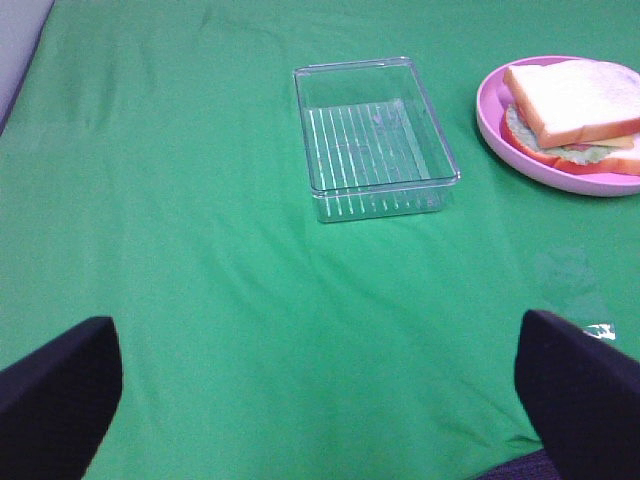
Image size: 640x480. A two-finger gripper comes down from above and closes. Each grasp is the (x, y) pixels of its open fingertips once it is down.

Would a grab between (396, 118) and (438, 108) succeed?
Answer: Yes

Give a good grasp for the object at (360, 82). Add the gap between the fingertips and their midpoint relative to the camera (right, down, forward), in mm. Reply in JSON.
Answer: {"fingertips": [[398, 132], [448, 124]], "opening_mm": 54, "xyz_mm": [110, -94, 518]}

